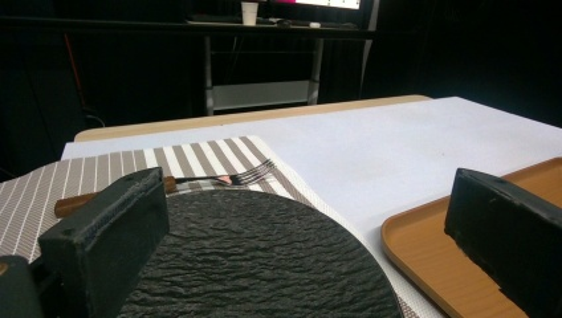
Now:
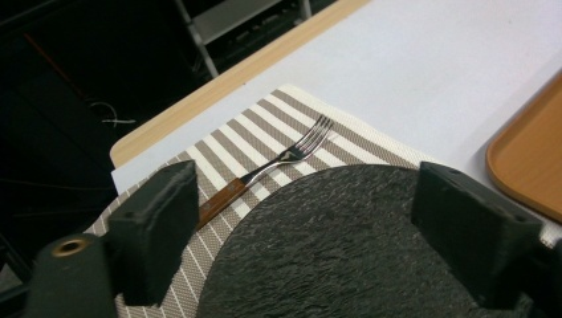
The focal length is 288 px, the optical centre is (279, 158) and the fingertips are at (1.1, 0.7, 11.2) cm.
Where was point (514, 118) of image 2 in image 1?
[417, 208]
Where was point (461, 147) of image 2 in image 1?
[370, 219]
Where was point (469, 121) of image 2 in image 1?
[385, 204]
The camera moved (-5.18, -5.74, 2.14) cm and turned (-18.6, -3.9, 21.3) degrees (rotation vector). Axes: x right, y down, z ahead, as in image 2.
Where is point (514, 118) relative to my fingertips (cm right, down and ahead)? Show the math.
Same point in image 1: (417, 208)
Lens distortion: small
Corrected for the turn = (417, 208) rotated by (18.6, 3.9, -21.3) degrees = (437, 55)
Disparity in x = 437 - 514 = -77 px
Pixels from centre = 437 - 279 = 158 px
Depth = (focal length * move right - pixels from centre * move ahead) / disparity = (288 * (-5.18) - 158 * 2.14) / (-77) = (-1491.84 - 338.12) / (-77) = -1829.96 / (-77) = 23.8 cm
Right of the camera: about 19.7 cm
Down from the camera: about -3.3 cm
Offset = (right, down, depth) - fingertips = (19.7, -3.3, 23.8) - (1.1, 0.7, 11.2) = (18.6, -4.0, 12.6) cm
Would the fingertips close on that exact spot? no
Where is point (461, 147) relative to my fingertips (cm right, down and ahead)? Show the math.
Same point in image 1: (370, 219)
Lens distortion: small
Corrected for the turn = (370, 219) rotated by (18.6, 3.9, -21.3) degrees = (391, 85)
Disparity in x = 391 - 461 = -70 px
Pixels from centre = 391 - 279 = 112 px
Depth = (focal length * move right - pixels from centre * move ahead) / disparity = (288 * (-5.18) - 112 * 2.14) / (-70) = (-1491.84 - 239.68) / (-70) = -1731.52 / (-70) = 24.7 cm
Right of the camera: about 15.8 cm
Down from the camera: about -0.9 cm
Offset = (right, down, depth) - fingertips = (15.8, -0.9, 24.7) - (1.1, 0.7, 11.2) = (14.7, -1.6, 13.5) cm
Would the fingertips close on that exact spot? no
